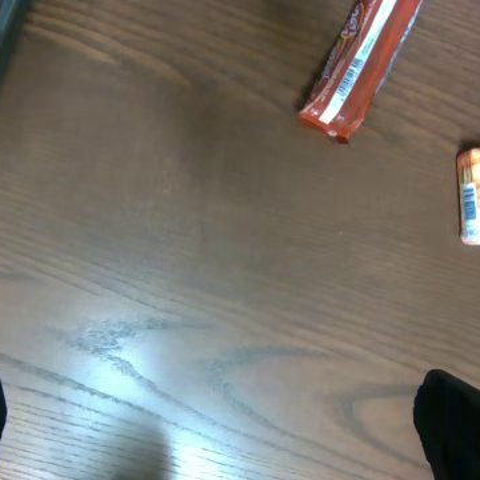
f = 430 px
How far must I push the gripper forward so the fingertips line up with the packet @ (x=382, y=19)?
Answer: Only counting the approach direction, the packet @ (x=382, y=19) is forward of the fingertip plane by 29.2 cm.
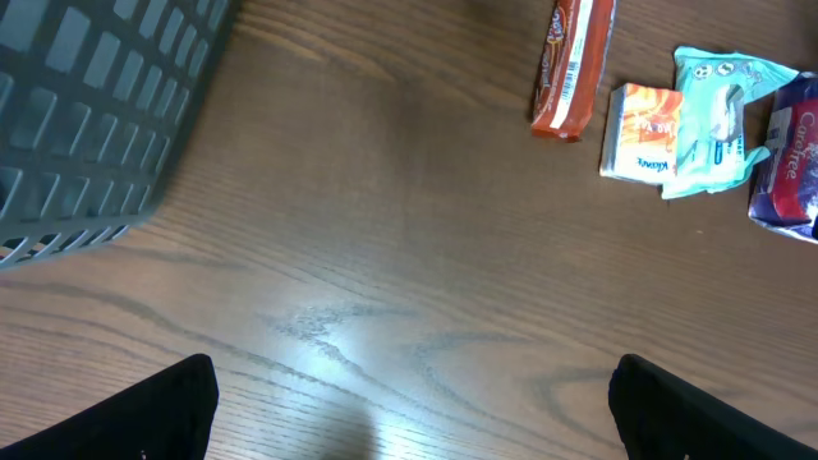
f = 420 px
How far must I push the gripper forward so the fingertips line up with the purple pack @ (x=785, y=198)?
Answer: Only counting the approach direction, the purple pack @ (x=785, y=198) is forward of the fingertip plane by 23.3 cm.
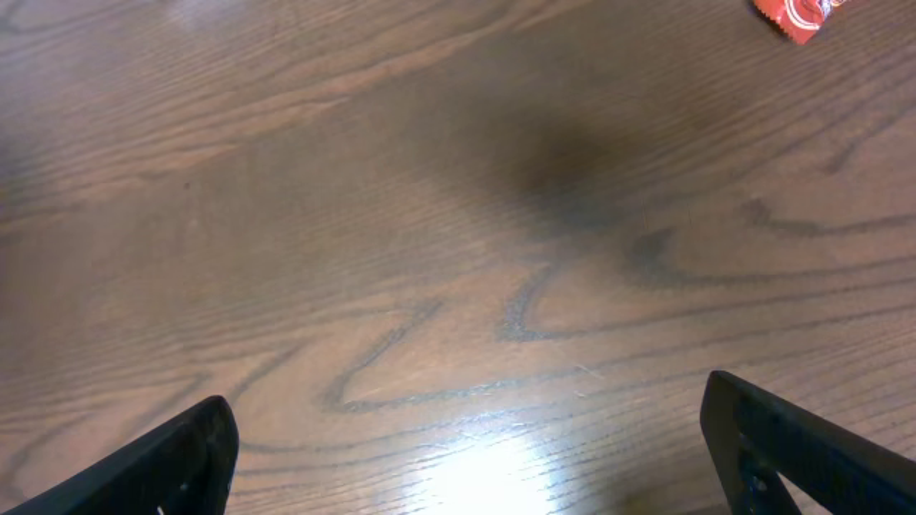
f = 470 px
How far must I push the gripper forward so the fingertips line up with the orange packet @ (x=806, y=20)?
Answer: Only counting the approach direction, the orange packet @ (x=806, y=20) is forward of the fingertip plane by 24.7 cm.
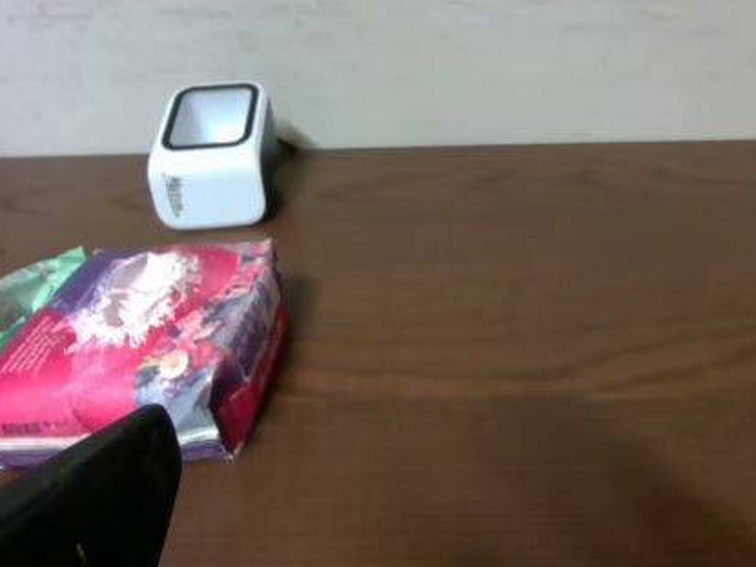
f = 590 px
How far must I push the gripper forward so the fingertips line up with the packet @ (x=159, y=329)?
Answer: Only counting the approach direction, the packet @ (x=159, y=329) is forward of the fingertip plane by 17.1 cm.
